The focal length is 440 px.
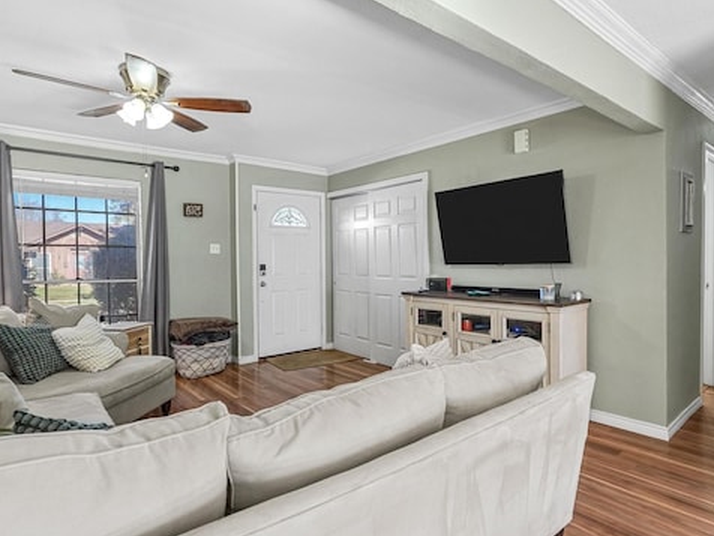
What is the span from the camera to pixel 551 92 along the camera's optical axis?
10.0 feet

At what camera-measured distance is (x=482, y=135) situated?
12.7ft

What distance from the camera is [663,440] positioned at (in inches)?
112

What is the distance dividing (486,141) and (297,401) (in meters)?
3.31

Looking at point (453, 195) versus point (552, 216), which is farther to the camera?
point (453, 195)

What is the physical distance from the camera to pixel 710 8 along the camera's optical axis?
6.68 feet

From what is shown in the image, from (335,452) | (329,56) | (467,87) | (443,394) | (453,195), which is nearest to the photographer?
(335,452)

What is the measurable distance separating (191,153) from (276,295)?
6.14 ft

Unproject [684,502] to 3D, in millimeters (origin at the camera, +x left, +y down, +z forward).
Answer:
(-1620, 1153, 2138)

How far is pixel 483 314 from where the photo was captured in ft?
11.0

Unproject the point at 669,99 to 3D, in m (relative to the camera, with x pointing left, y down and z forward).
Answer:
(-2.08, -1.12, 2.83)

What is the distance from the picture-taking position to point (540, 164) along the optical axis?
11.4 ft

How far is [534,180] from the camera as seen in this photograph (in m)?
3.40

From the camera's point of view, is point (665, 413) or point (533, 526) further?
point (665, 413)

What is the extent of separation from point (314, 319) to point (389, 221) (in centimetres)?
172

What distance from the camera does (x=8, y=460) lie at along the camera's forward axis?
0.75 metres

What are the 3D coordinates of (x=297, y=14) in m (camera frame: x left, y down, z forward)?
(0.28, -1.23, 2.11)

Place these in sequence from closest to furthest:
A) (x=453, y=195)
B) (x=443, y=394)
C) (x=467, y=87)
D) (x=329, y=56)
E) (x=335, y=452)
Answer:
(x=335, y=452) < (x=443, y=394) < (x=329, y=56) < (x=467, y=87) < (x=453, y=195)

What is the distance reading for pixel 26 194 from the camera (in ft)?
13.6

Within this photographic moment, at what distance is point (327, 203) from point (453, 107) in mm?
2683

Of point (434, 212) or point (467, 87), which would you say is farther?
point (434, 212)

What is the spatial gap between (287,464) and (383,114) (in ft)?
10.3

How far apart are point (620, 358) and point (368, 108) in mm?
2644
